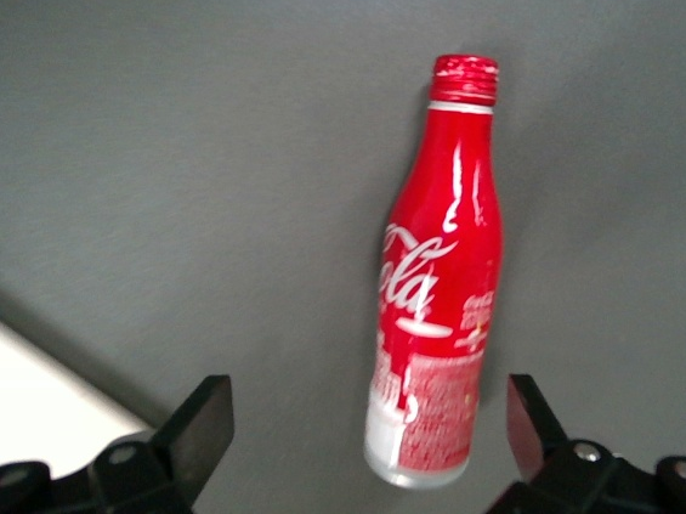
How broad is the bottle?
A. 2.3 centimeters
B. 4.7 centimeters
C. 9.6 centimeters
B. 4.7 centimeters
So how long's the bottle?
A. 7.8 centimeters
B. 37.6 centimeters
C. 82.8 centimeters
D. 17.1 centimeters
D. 17.1 centimeters
